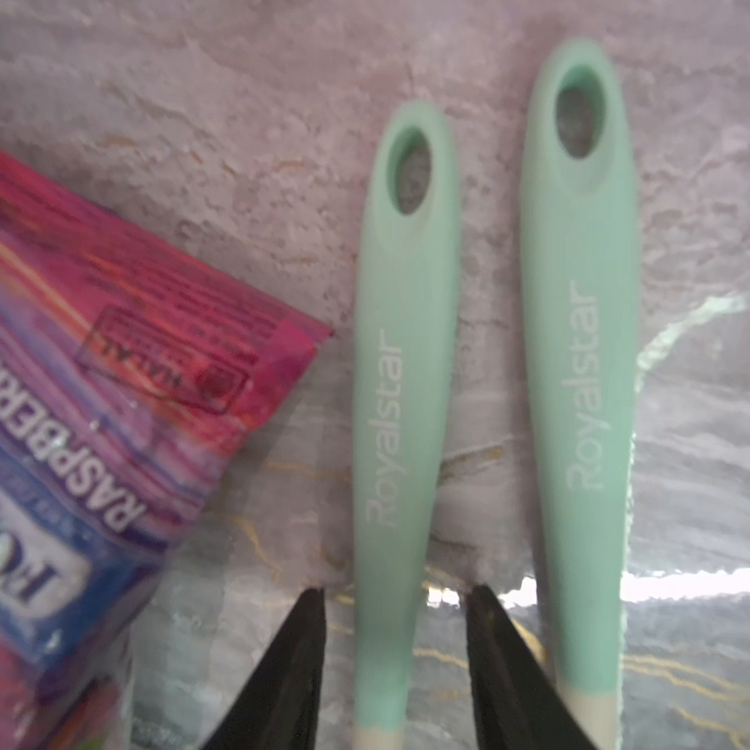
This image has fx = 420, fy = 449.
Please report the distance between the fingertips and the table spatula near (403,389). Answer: Around 50 millimeters, I'd say.
